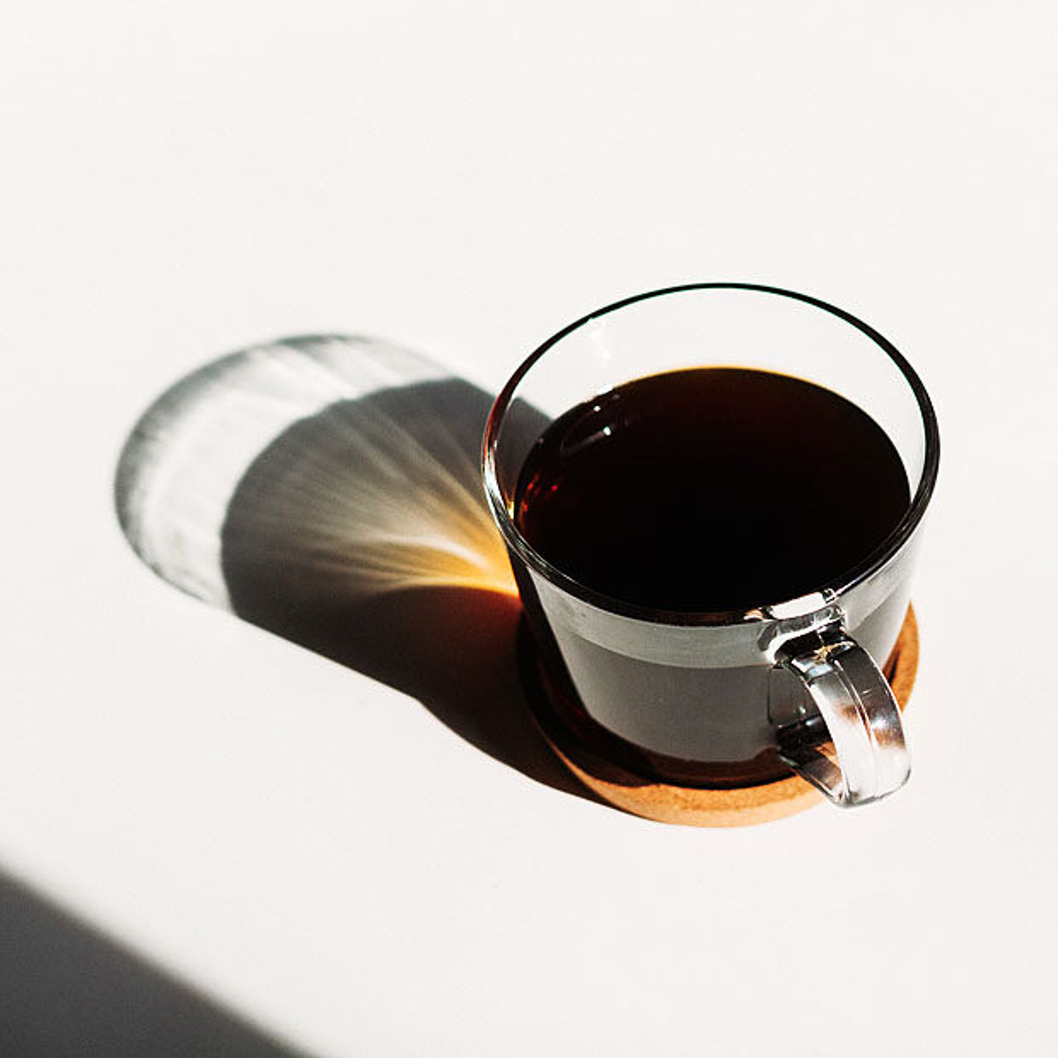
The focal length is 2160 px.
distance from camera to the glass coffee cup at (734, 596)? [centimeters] roughly 46.7 cm
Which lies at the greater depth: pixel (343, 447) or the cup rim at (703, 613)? pixel (343, 447)
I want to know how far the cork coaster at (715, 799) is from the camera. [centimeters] roughly 48.5 cm
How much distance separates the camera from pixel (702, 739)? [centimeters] roughly 47.0 cm
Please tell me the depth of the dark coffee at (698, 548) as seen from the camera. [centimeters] roughly 47.6 cm
